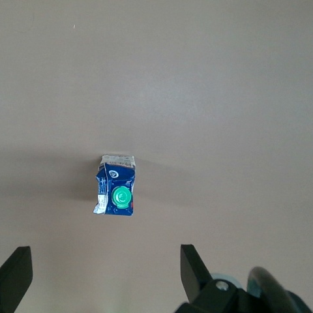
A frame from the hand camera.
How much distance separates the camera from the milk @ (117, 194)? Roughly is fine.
approximately 41 cm
